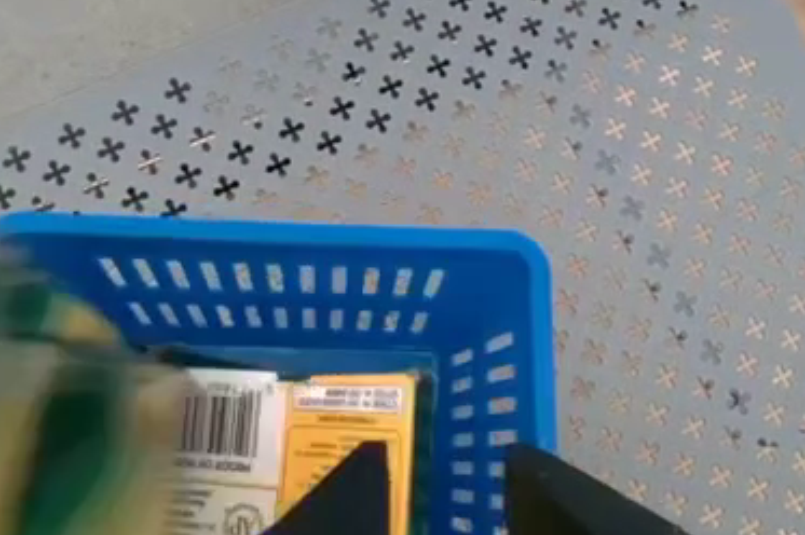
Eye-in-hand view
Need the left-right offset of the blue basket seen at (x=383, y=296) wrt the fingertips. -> 1.1 cm to the left
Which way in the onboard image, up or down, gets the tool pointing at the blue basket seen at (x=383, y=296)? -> up
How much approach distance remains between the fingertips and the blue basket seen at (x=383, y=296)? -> around 5.6 cm
